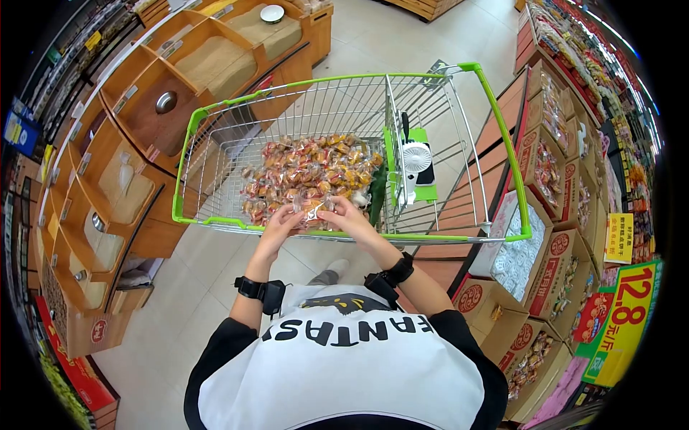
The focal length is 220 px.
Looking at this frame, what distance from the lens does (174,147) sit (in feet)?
2.698

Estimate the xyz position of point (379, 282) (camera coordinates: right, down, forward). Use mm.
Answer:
(84, 142, 379)

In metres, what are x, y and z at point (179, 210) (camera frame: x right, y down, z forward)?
(-0.476, 0.017, 0.560)

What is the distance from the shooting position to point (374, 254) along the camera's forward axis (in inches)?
15.33

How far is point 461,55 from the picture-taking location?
164.5 cm

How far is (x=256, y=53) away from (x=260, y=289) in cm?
107.8

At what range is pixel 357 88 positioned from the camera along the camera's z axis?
4.613ft

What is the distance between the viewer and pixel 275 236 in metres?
0.393

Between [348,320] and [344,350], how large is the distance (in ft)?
0.183

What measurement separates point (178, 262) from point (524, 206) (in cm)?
192.8

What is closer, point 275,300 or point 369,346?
point 369,346

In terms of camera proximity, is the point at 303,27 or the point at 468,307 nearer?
the point at 468,307

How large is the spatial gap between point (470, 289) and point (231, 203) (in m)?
0.984

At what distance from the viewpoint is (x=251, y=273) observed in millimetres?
379

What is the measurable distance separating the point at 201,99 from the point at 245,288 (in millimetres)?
916

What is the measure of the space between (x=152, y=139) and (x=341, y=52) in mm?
1664

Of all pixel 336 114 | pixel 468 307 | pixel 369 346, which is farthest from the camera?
pixel 336 114

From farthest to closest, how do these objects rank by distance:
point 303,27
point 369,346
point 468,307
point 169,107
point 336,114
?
point 336,114, point 303,27, point 169,107, point 468,307, point 369,346

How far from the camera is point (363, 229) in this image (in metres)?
0.392

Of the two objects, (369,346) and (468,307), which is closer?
(369,346)

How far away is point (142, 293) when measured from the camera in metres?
1.096

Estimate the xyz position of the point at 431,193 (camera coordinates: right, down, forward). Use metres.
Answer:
(0.319, -0.037, 0.667)

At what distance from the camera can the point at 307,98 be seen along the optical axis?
1518 millimetres
